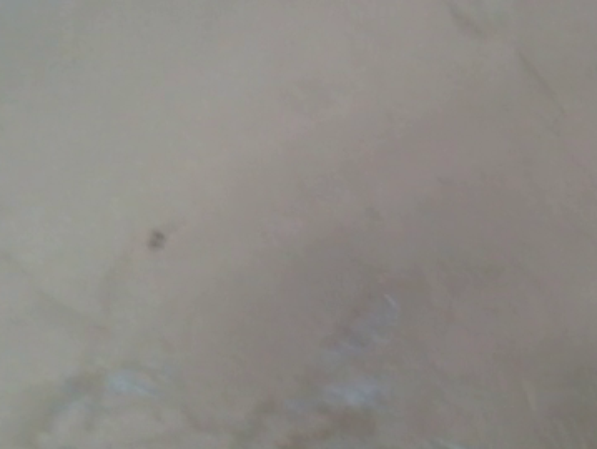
Camera-to-pixel (251, 0) range (centimeters)? No need to be exact.
32

Who is nearer to the camera, pixel (280, 361) or pixel (537, 396)?
pixel (537, 396)

Pixel (180, 401): more than 10 centimetres from the lens or not? (Y/N)
Y.

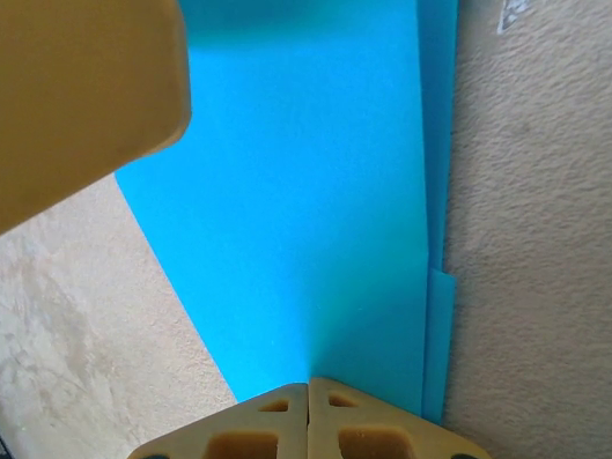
Camera-to-pixel (277, 81) range (centimeters)? No need to be exact.
8

Who is nearer to the camera, pixel (75, 289) or pixel (417, 454)?
pixel (417, 454)

Pixel (241, 214): more than 7 centimetres from the lens or not? (Y/N)
Y.

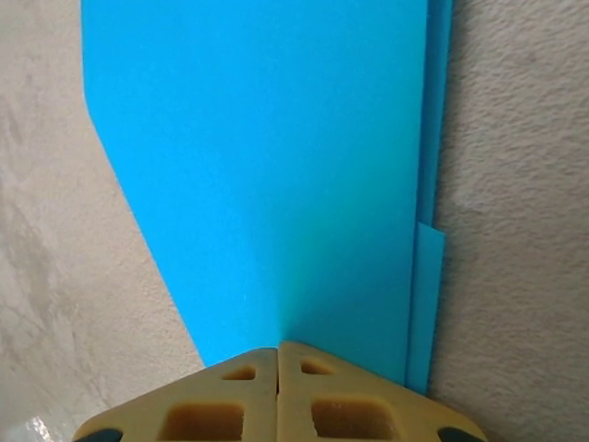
Camera-to-pixel (165, 219) range (centimeters)? No need to be exact.
11

Who is nearer to the camera, pixel (136, 384) or pixel (410, 202)?
pixel (410, 202)

Pixel (450, 133): more than 3.3 centimetres from the lens or not? (Y/N)
Y.

